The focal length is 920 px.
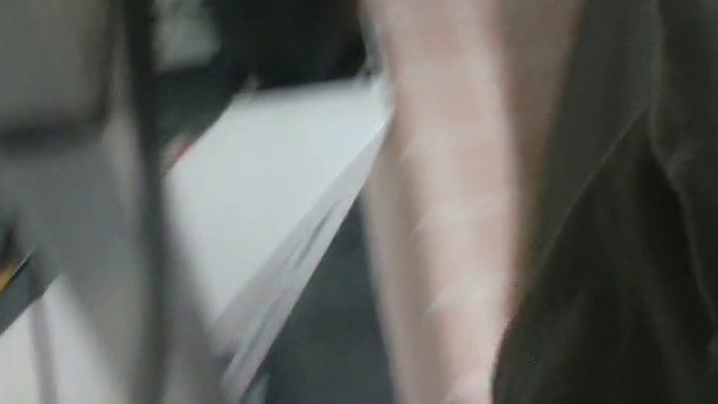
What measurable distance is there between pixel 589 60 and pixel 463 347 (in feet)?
0.612

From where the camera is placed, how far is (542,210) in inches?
20.22

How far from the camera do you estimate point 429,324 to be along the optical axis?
19.31 inches

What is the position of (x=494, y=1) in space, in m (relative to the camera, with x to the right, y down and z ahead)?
(0.089, -0.132, 0.601)

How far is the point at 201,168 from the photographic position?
1.824 feet

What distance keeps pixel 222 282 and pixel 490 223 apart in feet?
0.496

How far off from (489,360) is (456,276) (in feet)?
0.166

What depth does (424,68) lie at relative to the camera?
1.883 ft

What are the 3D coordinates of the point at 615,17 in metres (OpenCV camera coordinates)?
(0.150, -0.108, 0.528)

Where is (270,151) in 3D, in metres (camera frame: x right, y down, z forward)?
(-0.053, -0.030, 0.560)

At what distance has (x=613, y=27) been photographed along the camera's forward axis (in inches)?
20.71

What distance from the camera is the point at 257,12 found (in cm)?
52.7

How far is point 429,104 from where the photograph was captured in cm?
55.9

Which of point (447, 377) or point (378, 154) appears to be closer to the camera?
point (447, 377)

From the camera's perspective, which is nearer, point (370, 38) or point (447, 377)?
point (447, 377)

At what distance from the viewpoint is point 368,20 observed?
58.4cm

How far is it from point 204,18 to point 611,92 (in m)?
0.239

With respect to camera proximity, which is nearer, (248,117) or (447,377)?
(447,377)

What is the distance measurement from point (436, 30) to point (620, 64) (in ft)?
0.424

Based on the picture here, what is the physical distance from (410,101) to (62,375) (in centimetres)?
24.4

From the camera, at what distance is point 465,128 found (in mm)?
548
